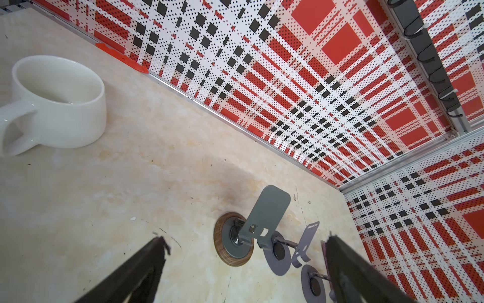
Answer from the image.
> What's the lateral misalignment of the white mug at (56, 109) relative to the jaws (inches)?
8.8 in to the left.
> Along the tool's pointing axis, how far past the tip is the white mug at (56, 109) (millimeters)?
137 mm.
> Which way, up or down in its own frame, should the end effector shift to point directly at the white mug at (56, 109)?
Up.
